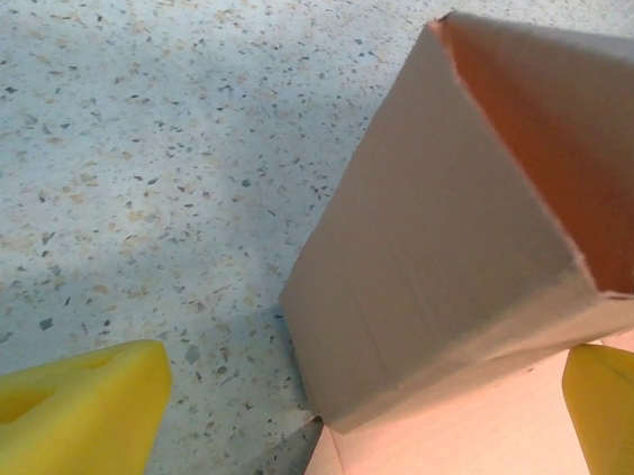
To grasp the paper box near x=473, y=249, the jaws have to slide right.
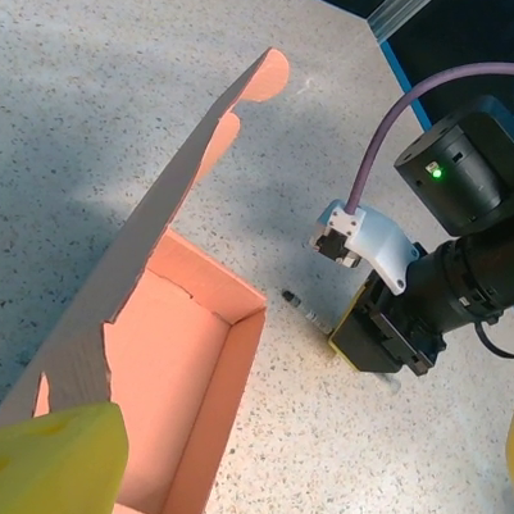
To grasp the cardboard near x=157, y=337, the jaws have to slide left.
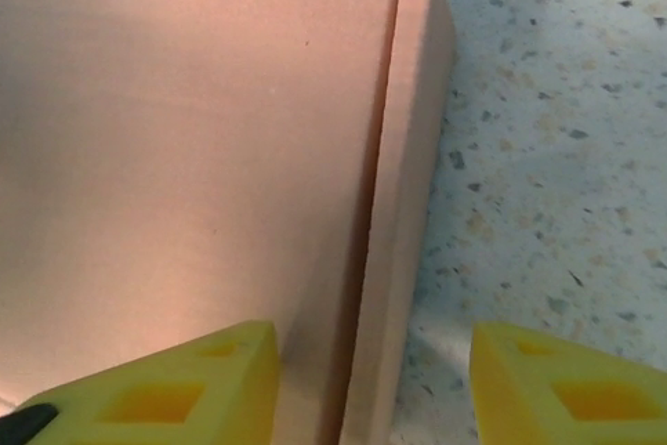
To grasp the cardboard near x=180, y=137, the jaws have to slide left.
